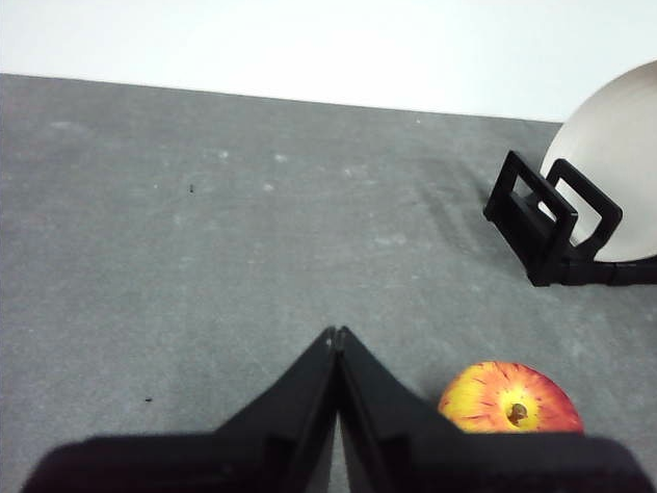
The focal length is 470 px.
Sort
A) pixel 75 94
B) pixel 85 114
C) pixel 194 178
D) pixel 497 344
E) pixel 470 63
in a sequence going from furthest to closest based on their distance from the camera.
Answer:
1. pixel 470 63
2. pixel 75 94
3. pixel 85 114
4. pixel 194 178
5. pixel 497 344

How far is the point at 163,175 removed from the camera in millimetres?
492

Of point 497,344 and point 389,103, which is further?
point 389,103

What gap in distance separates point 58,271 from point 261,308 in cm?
15.5

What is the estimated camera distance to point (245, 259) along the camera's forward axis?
402 mm

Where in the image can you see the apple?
(508, 398)

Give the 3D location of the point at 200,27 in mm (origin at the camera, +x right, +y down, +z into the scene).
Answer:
(-173, -296, 645)

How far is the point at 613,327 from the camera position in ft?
1.304

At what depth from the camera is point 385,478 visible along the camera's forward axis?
0.070 meters

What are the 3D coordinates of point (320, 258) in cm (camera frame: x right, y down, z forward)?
(-0.7, 1.1, 41.7)

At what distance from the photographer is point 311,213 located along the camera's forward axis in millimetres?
473

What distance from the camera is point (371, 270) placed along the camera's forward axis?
414mm

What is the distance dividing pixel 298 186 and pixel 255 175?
50mm

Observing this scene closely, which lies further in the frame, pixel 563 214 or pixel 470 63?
pixel 470 63

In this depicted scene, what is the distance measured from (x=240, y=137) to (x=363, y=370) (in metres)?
0.524

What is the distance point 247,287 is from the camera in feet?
1.232

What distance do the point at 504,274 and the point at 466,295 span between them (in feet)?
0.190

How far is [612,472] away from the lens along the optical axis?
5.2 cm
